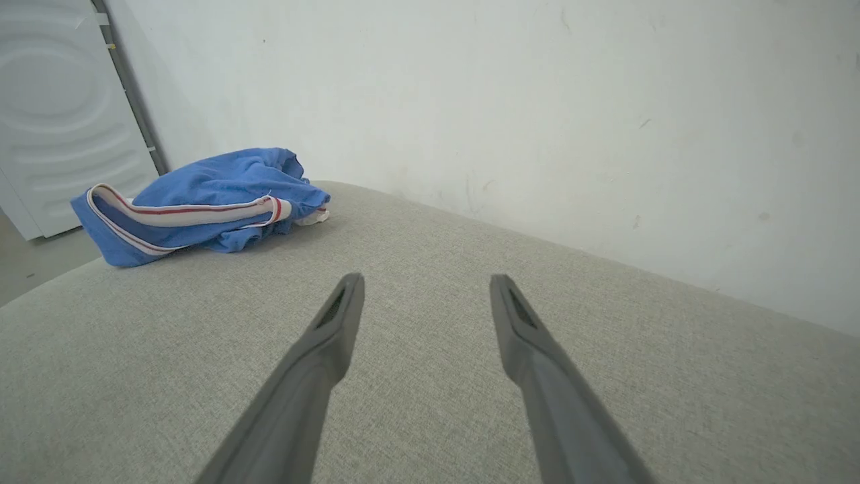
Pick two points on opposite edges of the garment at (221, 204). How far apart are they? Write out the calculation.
True size ≈ 22.6 cm
Endpoints: (90, 236), (308, 183)
Apparent size = √((308 − 90)² + (236 − 183)²) = 224 px
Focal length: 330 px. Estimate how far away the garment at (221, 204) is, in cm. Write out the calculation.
Distance = focal length × true size / apparent size = 330 × 22.6 / 224 = 33.3 cm
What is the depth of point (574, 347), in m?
0.23
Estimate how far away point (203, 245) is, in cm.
35.9
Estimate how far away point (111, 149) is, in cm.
121.2
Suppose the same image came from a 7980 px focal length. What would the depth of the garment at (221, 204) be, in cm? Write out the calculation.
Distance = focal length × true size / apparent size = 7980 × 22.6 / 224 = 805.1 cm
